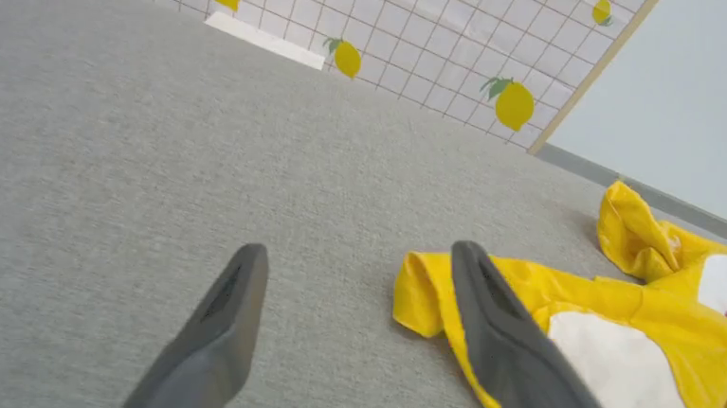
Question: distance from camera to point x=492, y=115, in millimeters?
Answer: Point x=492, y=115 lies at roughly 928 millimeters from the camera.

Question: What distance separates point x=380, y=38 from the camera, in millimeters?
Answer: Seen from the camera, point x=380, y=38 lies at a depth of 849 millimeters.

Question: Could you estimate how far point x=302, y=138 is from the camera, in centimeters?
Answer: Relative to the camera, point x=302, y=138 sits at a depth of 29.4 centimeters.

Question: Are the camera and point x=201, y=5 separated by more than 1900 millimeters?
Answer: No.

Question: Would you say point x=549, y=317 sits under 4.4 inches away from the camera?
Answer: No.

